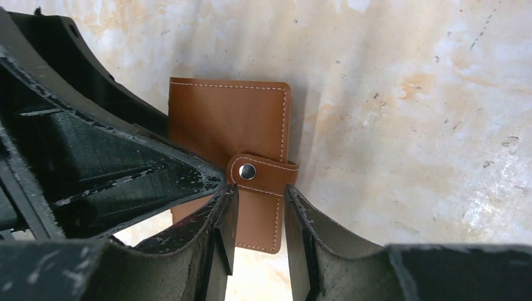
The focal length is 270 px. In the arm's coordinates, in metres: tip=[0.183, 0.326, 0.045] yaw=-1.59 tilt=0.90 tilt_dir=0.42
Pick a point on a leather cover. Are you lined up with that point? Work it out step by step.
Leather cover: at (229, 114)
Where the gripper would land if lowered straight down: (266, 186)
Gap right in the picture: about -0.020 m
Gap up in the picture: about 0.042 m
Picture right, in the arm's axes = (cos(yaw), sin(yaw)) = (cos(-1.59), sin(-1.59)) = (-0.019, -1.000)
Picture up, in the arm's axes = (-sin(yaw), cos(yaw)) = (1.000, -0.019)
Move = gap right * picture right + gap up * picture up = -0.020 * (-0.019, -1.000) + 0.042 * (1.000, -0.019) = (0.042, 0.019) m
Target = tip + move = (0.183, 0.326) + (0.042, 0.019) = (0.225, 0.345) m
Distance to move = sqrt(0.042^2 + 0.019^2) = 0.046 m
Lined up (within 0.02 m)? 0.046 >= 0.02, so no
